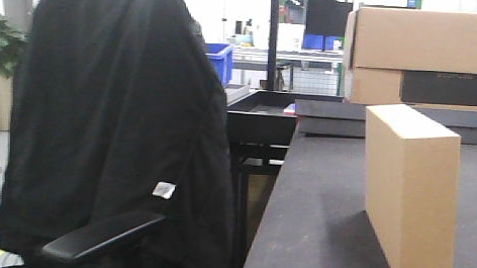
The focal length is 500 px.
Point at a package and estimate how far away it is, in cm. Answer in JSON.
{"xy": [425, 59], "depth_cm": 106.6}
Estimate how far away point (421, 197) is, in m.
0.433
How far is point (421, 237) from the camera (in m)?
0.446
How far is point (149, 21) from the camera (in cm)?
94.7
